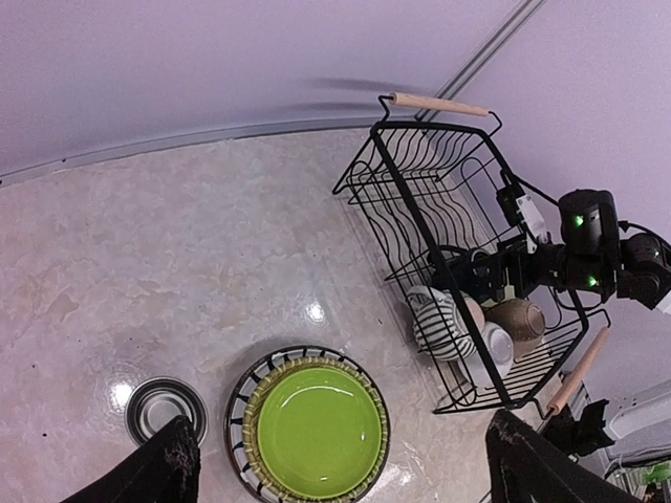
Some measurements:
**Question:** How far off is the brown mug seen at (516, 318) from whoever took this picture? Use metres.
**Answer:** That's 0.573 meters.

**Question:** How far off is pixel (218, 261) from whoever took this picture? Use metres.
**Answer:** That's 0.465 meters.

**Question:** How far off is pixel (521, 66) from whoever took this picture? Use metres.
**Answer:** That's 0.660 meters.

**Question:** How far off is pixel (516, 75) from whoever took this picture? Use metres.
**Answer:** That's 0.677 meters.

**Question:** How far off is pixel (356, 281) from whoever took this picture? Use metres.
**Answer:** That's 0.551 meters.

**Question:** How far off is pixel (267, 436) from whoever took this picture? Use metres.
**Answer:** That's 0.349 meters.

